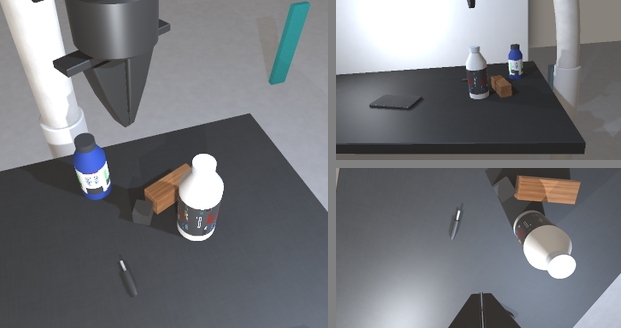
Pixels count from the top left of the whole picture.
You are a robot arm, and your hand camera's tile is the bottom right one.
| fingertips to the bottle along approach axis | 13 centimetres |
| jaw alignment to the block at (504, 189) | 4 centimetres right, 4 centimetres up |
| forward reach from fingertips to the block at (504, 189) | 22 centimetres |
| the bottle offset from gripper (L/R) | 8 centimetres right |
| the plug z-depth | 34 centimetres |
